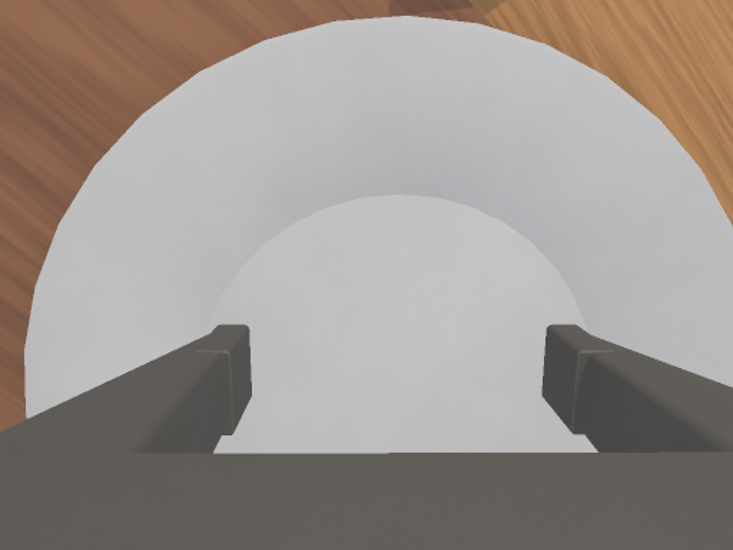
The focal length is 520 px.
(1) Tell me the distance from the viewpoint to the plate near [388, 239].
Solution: Approximately 6.8 inches
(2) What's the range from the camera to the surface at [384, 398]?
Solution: Approximately 7.2 inches
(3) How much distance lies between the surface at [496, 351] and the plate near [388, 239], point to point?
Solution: Approximately 2.1 inches
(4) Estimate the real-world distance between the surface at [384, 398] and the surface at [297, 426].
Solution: Approximately 1.3 inches
